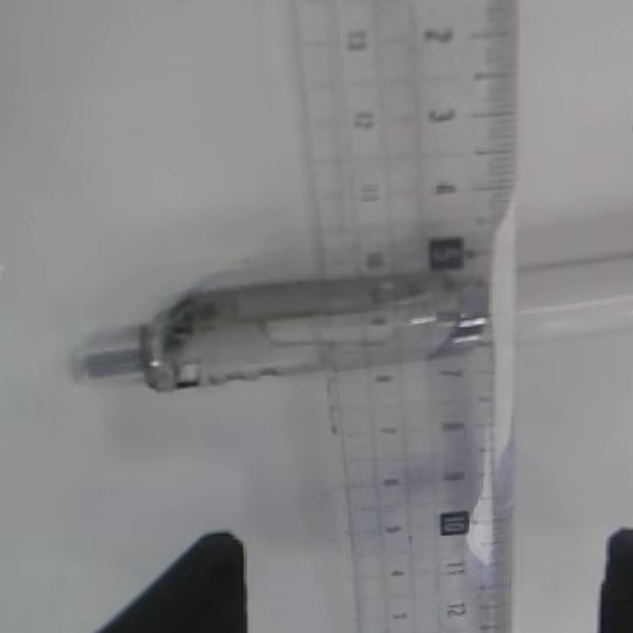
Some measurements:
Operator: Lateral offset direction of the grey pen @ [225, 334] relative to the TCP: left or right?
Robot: Left.
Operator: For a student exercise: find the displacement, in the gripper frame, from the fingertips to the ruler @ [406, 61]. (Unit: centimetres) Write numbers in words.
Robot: Left zero centimetres; up seven centimetres; forward three centimetres.
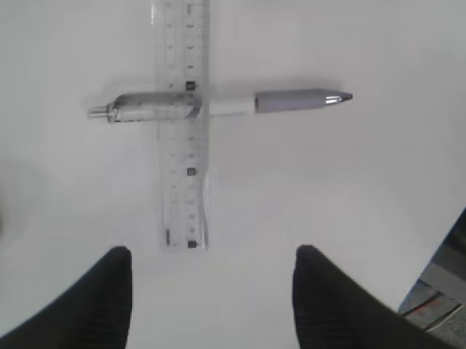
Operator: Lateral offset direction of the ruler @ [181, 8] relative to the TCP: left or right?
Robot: Left.
